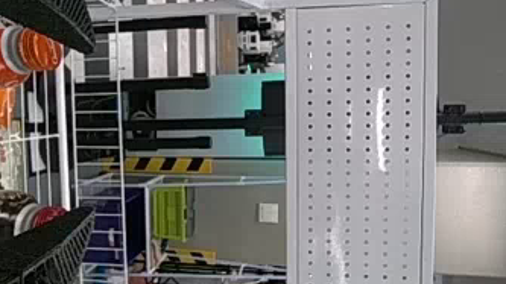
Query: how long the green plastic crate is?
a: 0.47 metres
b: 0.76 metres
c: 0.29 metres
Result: c: 0.29 metres
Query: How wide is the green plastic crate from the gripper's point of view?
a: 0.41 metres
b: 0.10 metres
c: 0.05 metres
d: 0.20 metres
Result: d: 0.20 metres
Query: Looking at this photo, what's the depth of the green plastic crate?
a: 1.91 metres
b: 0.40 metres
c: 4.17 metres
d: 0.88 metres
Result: a: 1.91 metres
